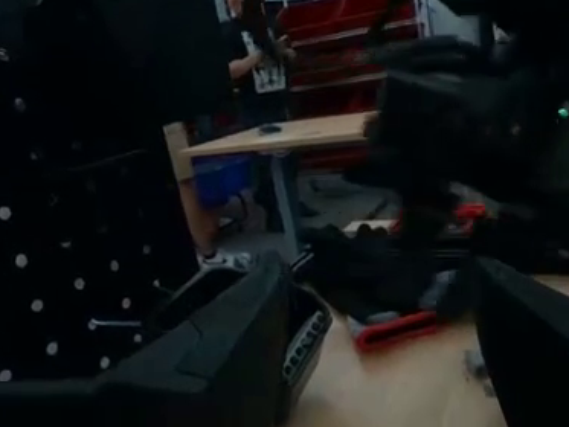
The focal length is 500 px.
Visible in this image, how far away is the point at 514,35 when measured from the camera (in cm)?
21.7

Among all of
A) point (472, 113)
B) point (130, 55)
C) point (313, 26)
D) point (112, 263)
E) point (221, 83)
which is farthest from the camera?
point (313, 26)

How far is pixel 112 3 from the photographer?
274mm

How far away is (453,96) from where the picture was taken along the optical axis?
0.228 meters

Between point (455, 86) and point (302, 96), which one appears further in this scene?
point (302, 96)

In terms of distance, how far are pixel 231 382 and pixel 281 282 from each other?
30 mm

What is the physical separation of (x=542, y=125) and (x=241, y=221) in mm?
2803

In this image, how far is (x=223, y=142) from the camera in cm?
233.7

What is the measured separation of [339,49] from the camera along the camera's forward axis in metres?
3.493

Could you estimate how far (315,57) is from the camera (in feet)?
11.677

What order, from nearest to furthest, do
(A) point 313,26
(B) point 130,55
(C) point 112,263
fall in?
1. (B) point 130,55
2. (C) point 112,263
3. (A) point 313,26

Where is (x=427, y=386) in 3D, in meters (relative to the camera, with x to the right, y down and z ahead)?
(0.107, 0.130, 0.363)

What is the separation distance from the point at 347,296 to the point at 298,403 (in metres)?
0.152

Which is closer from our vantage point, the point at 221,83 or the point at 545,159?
the point at 545,159

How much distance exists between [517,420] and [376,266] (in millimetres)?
433

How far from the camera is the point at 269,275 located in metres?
0.096

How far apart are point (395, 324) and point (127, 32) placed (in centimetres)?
30.4

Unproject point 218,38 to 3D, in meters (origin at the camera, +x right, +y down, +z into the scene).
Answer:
(-0.042, -0.114, 0.324)

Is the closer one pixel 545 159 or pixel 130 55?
pixel 545 159

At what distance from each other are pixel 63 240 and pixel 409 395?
0.272 metres

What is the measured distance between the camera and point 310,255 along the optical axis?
589 mm

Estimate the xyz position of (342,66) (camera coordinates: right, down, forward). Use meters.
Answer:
(0.420, -1.062, 3.504)

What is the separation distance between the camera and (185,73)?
1.027ft
